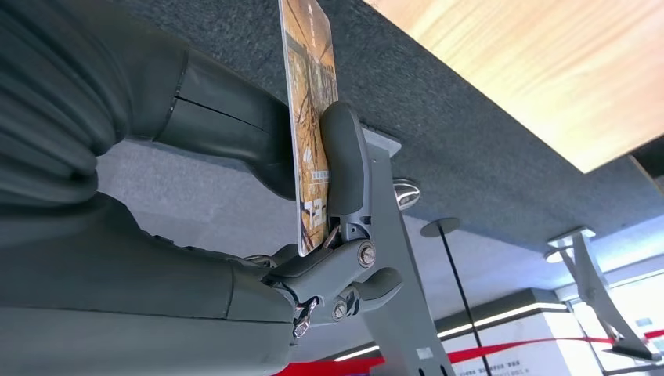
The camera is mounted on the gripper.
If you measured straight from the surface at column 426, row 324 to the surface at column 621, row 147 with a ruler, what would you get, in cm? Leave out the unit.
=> 81.4
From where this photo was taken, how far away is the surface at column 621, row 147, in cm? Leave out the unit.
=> 38.4
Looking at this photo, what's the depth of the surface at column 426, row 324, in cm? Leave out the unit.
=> 105.0
